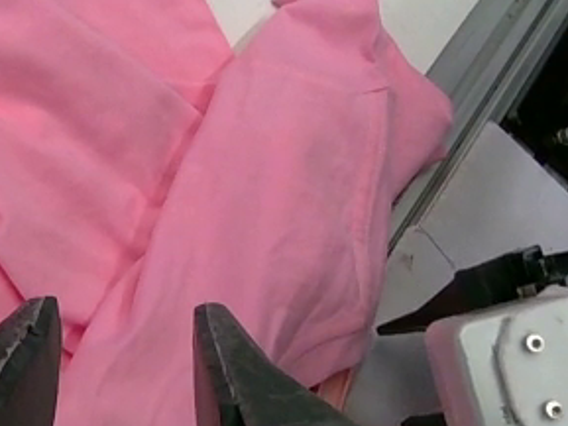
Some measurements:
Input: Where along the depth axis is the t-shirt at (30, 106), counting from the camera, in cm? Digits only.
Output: 36.7
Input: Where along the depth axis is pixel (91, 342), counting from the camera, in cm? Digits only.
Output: 34.0
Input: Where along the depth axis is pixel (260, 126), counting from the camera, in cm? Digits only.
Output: 40.1
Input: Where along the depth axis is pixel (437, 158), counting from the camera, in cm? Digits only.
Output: 47.7
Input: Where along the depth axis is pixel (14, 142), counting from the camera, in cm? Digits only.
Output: 36.7
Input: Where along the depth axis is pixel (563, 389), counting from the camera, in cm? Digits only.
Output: 23.9
